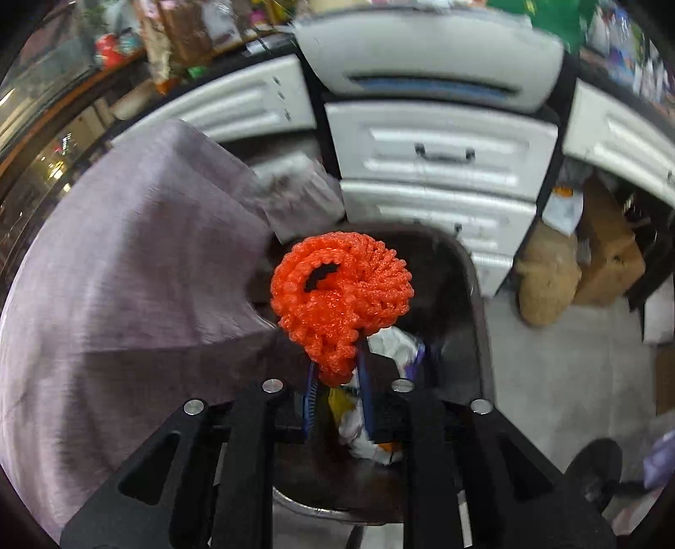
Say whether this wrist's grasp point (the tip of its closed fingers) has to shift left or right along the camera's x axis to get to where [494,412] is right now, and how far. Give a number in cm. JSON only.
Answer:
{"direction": "right", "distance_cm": 4.7}

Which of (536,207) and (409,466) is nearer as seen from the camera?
(409,466)

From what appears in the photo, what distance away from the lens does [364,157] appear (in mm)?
473

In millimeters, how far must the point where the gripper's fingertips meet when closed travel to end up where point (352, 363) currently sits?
30

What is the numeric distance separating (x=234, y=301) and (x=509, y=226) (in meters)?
0.55

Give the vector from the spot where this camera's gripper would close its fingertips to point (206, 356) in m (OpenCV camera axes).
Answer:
(-0.088, 0.018, 0.019)

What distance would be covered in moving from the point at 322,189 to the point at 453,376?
443mm

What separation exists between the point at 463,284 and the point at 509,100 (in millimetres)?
316

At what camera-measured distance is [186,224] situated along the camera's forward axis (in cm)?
15.5

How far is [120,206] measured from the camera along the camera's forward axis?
122 millimetres

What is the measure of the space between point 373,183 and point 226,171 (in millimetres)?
346

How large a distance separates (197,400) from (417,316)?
371 millimetres

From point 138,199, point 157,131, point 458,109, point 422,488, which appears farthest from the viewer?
point 458,109

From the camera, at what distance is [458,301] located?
10.08 inches

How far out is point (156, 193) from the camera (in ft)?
0.42

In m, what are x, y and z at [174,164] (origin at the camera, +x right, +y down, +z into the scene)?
(-0.123, -0.081, 0.153)

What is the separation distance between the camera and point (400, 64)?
279 mm

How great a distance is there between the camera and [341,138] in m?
0.45

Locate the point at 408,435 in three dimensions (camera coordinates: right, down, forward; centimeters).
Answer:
(1.9, 4.5, 6.0)

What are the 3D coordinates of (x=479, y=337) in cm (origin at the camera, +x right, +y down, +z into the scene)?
(12.3, 5.6, 19.8)

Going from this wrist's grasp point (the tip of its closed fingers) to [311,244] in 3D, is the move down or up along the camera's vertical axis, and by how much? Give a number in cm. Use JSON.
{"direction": "up", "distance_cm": 5.1}

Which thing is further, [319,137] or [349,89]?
[319,137]

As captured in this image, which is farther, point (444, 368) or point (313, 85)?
point (313, 85)

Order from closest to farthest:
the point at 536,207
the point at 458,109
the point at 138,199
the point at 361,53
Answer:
the point at 138,199
the point at 361,53
the point at 458,109
the point at 536,207

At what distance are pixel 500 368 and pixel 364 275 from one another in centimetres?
73.2

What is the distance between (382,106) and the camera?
37.0 cm

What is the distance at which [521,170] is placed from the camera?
37.1 centimetres
